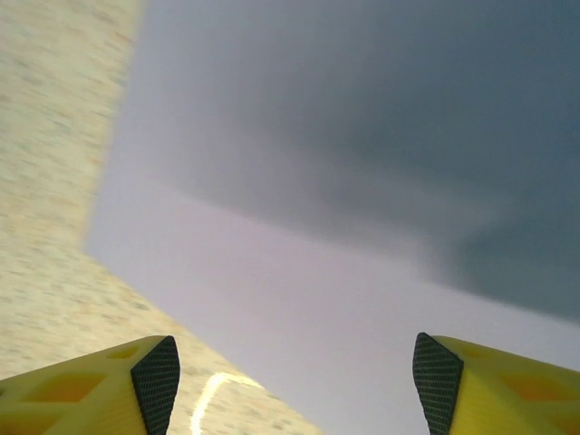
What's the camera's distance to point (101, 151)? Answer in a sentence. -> The camera sees point (101, 151) at a depth of 144 mm.
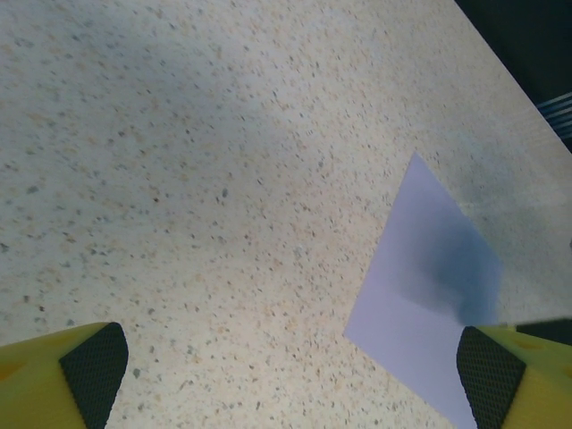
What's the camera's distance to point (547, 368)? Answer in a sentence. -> The camera sees point (547, 368) at a depth of 67 mm.
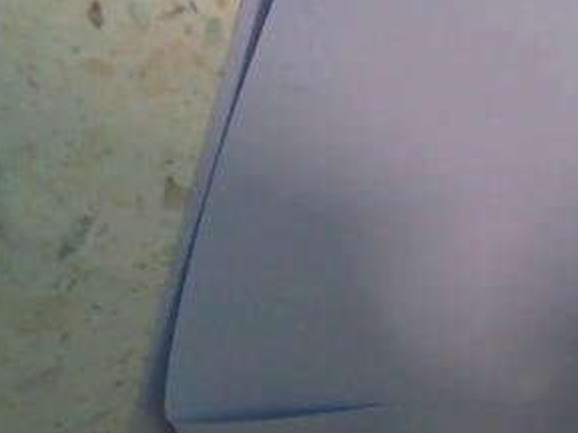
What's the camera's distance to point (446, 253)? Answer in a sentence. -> The camera sees point (446, 253) at a depth of 85 mm.
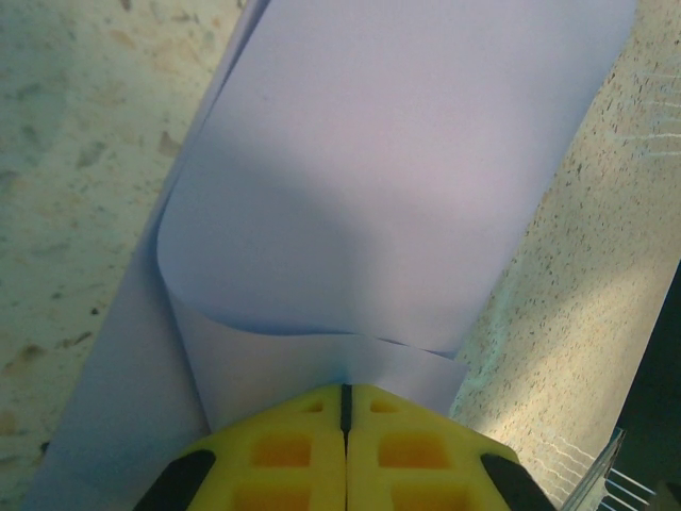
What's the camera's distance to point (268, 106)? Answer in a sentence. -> The camera sees point (268, 106) at a depth of 60 mm.
